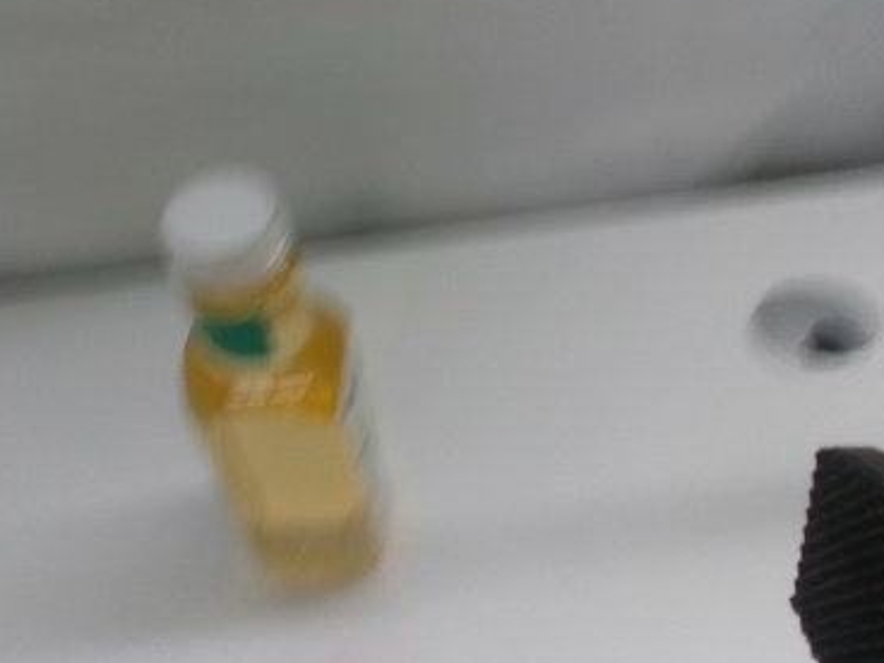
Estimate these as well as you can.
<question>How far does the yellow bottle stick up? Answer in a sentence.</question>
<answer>As it sits, the yellow bottle is 20.5 cm tall.</answer>
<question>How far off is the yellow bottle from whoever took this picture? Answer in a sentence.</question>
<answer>The distance from the camera to the yellow bottle is 35.2 cm.</answer>
